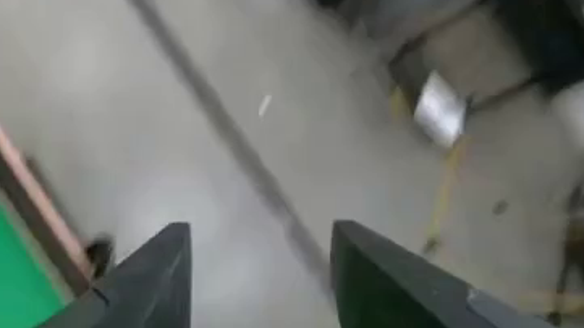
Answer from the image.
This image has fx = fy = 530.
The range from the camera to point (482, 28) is 2.96 m.
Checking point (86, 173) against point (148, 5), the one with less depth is point (86, 173).
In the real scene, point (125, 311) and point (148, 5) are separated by 2.12 m, point to point.
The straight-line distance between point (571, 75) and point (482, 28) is 0.51 m.
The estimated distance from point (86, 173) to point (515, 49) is 2.35 m.
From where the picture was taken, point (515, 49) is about 2.94 m away.
